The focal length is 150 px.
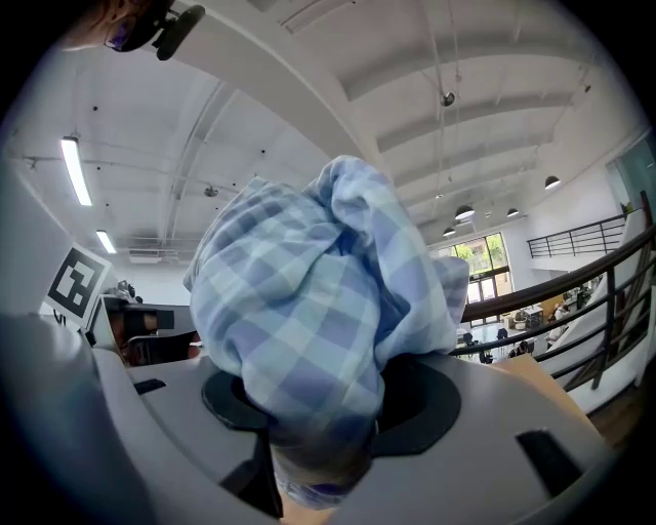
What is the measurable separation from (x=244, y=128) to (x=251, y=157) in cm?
56.3

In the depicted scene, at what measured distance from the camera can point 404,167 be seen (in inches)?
124.66

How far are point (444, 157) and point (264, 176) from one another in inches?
162.48

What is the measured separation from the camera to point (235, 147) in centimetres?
175.6

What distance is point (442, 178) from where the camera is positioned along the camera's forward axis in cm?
338.4

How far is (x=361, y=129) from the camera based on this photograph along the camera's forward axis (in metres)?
2.03

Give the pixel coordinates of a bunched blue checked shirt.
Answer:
(306, 298)

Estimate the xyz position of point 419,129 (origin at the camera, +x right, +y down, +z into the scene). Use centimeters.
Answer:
(162.8, -242.5, 205.4)

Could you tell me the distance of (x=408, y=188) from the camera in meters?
3.75

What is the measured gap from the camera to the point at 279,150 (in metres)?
2.13

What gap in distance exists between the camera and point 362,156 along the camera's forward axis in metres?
1.02

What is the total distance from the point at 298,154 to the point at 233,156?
109.1 centimetres

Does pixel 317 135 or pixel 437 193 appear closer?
pixel 317 135

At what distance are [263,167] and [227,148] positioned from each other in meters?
0.76

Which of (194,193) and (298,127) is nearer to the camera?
(298,127)

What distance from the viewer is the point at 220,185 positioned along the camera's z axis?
237.3cm

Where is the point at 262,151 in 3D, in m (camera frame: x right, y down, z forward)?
(-1.080, -1.801, 2.059)

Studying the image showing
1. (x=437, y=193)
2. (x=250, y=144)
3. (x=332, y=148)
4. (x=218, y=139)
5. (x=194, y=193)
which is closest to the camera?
(x=332, y=148)
